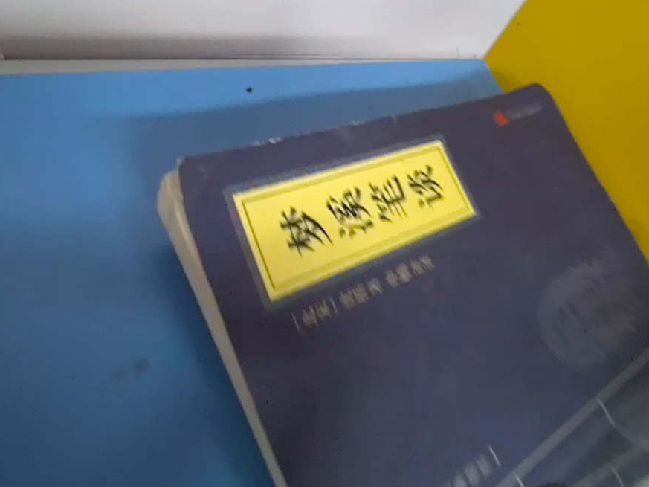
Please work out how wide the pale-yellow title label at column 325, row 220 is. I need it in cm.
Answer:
3.0 centimetres, roughly.
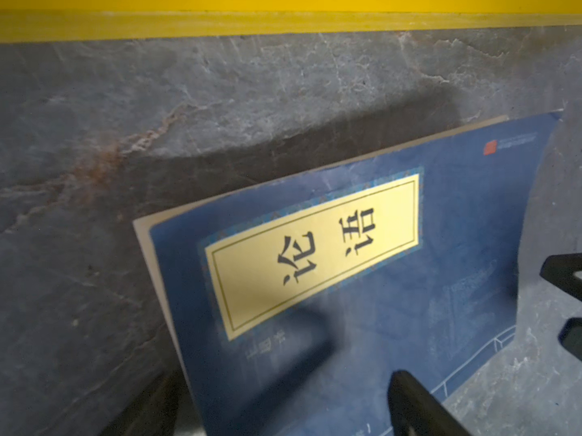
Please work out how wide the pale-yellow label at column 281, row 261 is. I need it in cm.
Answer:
2.9 centimetres, roughly.
